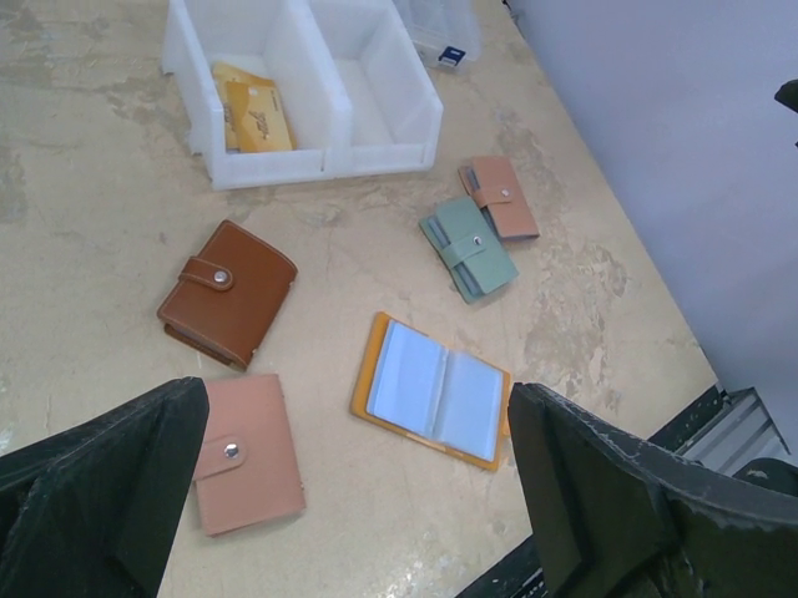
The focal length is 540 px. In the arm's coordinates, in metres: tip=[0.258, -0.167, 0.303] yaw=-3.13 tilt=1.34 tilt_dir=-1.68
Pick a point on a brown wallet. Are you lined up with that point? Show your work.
Brown wallet: at (216, 312)
Where the gripper would land if lowered straight down: (189, 501)
Offset right in the image ≈ -0.005 m, after correcting for the viewing angle (in raw pixels, the point is right of the landing spot)
Offset up in the image ≈ 0.139 m
Image right, in the arm's axes = (cos(yaw), sin(yaw)) = (cos(-3.13), sin(-3.13)) = (-1.000, -0.012)
Image up, in the arm's axes = (-sin(yaw), cos(yaw)) = (0.012, -1.000)
Move = offset right × image right + offset up × image up = -0.005 × (-1.000, -0.012) + 0.139 × (0.012, -1.000) = (0.007, -0.139) m
Target = tip + move = (0.258, -0.167) + (0.007, -0.139) = (0.265, -0.306) m
Length of the move = √(0.007² + (-0.139)²) = 0.139 m
Lined up (within 0.02 m)? 0.139 ≥ 0.02, so no
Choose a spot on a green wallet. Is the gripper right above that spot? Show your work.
Green wallet: at (463, 237)
Where the gripper would land if lowered straight down: (189, 501)
Offset right in the image ≈ 0.228 m
Offset up in the image ≈ 0.272 m
Image right, in the arm's axes = (cos(yaw), sin(yaw)) = (cos(-3.13), sin(-3.13)) = (-1.000, -0.012)
Image up, in the arm's axes = (-sin(yaw), cos(yaw)) = (0.012, -1.000)
Move = offset right × image right + offset up × image up = 0.228 × (-1.000, -0.012) + 0.272 × (0.012, -1.000) = (-0.225, -0.275) m
Target = tip + move = (0.258, -0.167) + (-0.225, -0.275) = (0.033, -0.442) m
Length of the move = √((-0.225)² + (-0.275)²) = 0.355 m
Lined up (within 0.02 m)? 0.355 ≥ 0.02, so no
